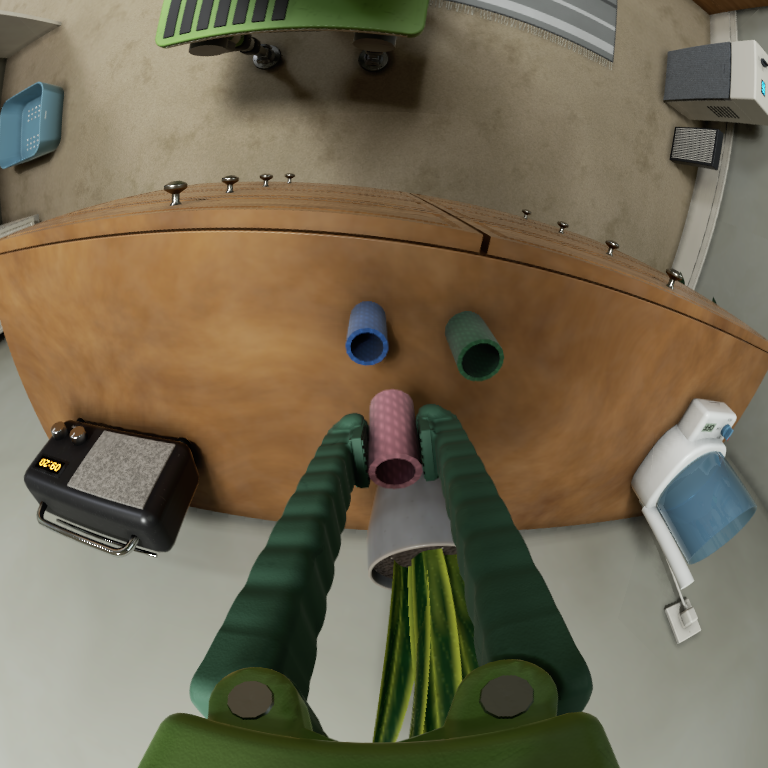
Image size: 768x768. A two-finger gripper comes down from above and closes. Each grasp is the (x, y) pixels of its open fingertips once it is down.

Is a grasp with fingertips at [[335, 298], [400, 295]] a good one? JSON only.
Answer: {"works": false, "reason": "slips"}

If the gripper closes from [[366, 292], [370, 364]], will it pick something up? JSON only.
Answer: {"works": true}

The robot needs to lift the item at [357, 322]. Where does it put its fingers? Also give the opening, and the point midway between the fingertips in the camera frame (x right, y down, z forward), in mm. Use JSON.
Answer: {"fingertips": [[335, 329], [397, 331]], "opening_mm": 57, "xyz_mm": [-16, -49, 312]}

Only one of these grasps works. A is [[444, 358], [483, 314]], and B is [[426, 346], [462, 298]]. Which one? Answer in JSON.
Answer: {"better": "A", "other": "slips"}

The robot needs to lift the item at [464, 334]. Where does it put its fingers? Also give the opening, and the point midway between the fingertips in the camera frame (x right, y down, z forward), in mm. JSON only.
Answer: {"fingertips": [[442, 359], [501, 328]], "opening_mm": 65, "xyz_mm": [84, -38, 322]}

